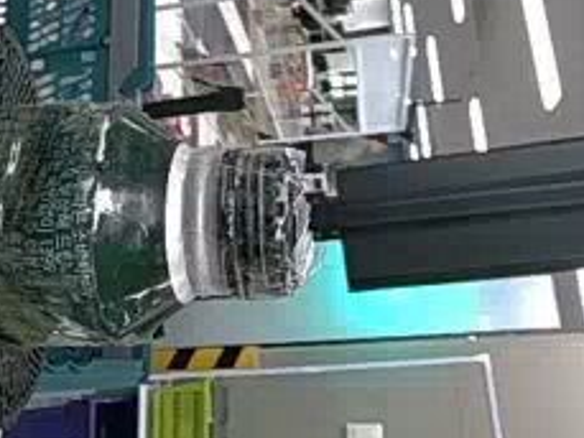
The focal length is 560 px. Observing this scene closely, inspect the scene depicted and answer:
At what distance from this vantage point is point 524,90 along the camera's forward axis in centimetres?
473.5

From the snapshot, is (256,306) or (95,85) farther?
(256,306)

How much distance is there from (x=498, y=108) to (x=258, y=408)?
13.931ft

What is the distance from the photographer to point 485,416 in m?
1.916

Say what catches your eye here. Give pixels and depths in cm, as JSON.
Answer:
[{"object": "crate", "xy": [65, 16], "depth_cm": 52.4}]

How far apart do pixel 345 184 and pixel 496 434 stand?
92.1cm

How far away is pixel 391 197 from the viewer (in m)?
1.403

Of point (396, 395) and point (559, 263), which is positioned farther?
point (396, 395)

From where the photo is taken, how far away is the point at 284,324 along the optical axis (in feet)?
7.002

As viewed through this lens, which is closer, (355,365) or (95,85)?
(95,85)

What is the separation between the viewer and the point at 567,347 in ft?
6.332

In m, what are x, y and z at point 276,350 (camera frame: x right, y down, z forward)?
(-0.064, 0.498, 2.098)

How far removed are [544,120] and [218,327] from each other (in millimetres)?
3248

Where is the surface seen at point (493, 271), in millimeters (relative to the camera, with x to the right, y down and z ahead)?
(503, 133, 1446)

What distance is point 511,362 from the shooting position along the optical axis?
6.367ft

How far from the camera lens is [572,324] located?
132.58 inches

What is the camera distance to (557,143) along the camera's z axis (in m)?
1.472

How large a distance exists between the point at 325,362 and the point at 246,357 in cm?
29.5
